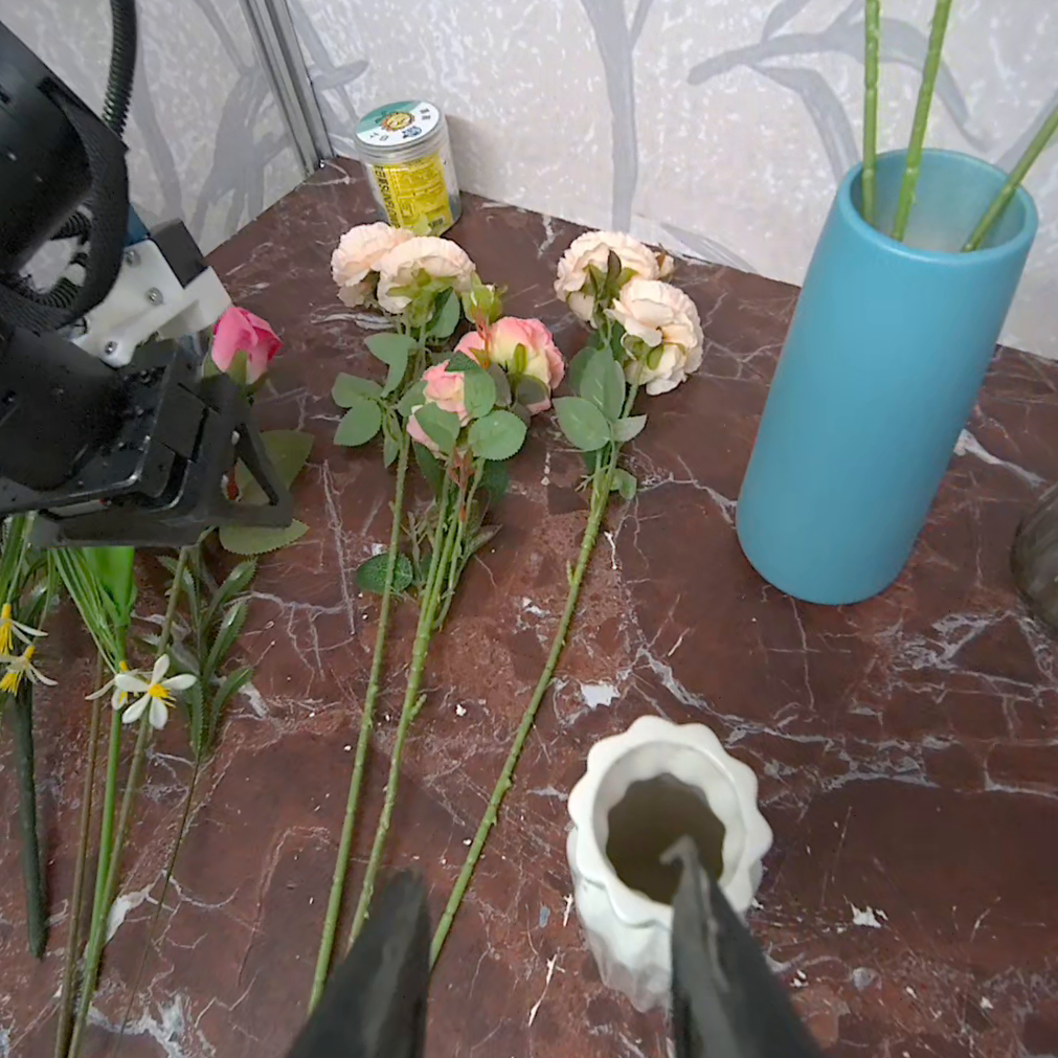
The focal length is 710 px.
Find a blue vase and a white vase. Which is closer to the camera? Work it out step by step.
Blue vase: pixel (900, 311), depth: about 26.9 cm
White vase: pixel (628, 921), depth: about 17.7 cm
Compare the depths: 17.7 < 26.9
Answer: white vase
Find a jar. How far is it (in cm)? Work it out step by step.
Location: (405, 132)
Endpoints: (368, 177), (452, 162)
Span in pixels = sqrt((452 - 368)^2 + (177 - 162)^2) = 85 px
Actual span: about 7.7 cm
Depth = focal length * actual span / span in pixels = 710 * 7.7 / 85 = 64.3 cm
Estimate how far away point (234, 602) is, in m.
0.457
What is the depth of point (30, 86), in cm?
21.9
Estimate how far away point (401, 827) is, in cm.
36.7
